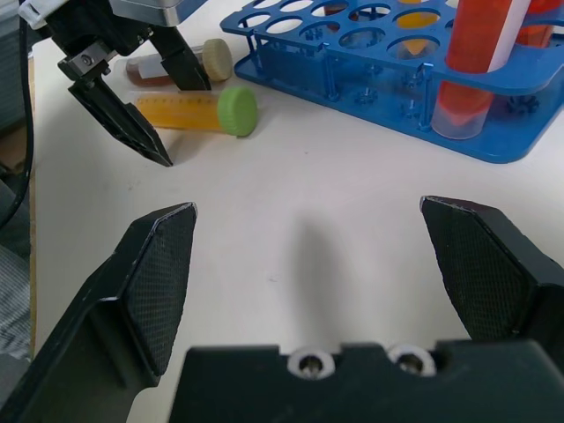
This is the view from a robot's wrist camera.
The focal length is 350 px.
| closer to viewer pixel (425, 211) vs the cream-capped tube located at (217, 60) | pixel (425, 211) |
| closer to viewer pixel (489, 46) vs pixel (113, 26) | pixel (489, 46) |
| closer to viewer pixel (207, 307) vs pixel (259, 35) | pixel (207, 307) |
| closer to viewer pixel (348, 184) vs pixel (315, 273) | pixel (315, 273) |
